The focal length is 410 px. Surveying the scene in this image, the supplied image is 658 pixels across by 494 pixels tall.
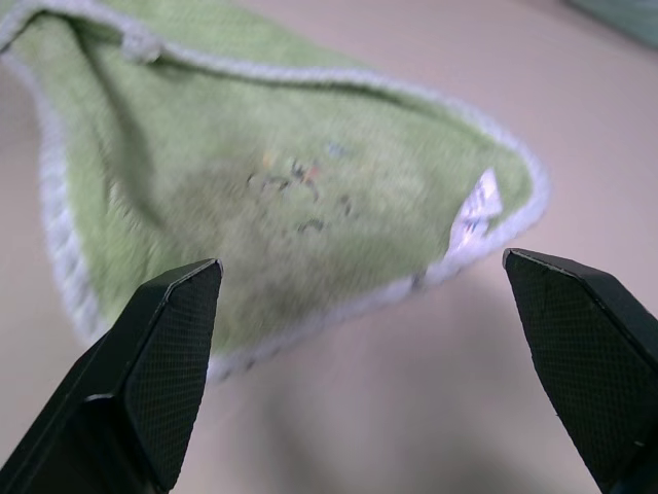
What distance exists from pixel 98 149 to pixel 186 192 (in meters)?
0.037

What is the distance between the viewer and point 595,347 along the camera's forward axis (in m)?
0.069

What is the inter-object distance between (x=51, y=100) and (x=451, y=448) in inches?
8.27

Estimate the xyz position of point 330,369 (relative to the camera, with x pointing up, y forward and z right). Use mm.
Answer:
(-42, 138, 2)

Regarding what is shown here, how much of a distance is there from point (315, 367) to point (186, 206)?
0.281 ft

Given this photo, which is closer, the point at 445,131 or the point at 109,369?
the point at 109,369

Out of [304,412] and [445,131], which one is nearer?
[304,412]

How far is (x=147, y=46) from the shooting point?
8.72 inches

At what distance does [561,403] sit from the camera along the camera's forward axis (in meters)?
0.079

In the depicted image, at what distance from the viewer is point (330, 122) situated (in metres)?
0.222

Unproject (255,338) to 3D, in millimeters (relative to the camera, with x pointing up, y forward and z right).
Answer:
(-32, 141, -24)

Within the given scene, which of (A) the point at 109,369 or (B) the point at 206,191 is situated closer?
(A) the point at 109,369

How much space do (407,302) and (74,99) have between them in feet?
0.557

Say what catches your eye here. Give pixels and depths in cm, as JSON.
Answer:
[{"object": "small white tag", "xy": [474, 212], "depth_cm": 19.1}]

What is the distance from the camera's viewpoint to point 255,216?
173mm

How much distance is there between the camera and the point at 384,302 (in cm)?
15.6

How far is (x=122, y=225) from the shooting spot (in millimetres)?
145

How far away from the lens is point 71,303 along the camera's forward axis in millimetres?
130
